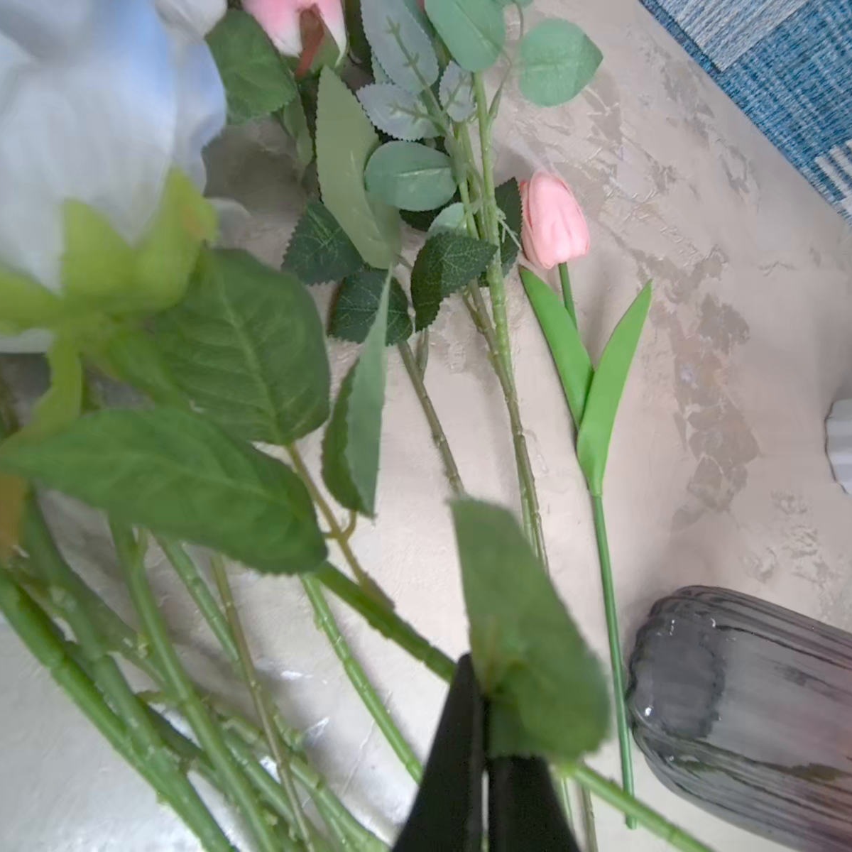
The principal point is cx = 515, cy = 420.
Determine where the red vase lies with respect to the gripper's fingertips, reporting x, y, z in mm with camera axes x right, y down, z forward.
(134, 72, 91)
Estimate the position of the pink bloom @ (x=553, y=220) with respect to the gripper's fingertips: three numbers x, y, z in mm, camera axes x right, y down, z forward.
(28, -139, 137)
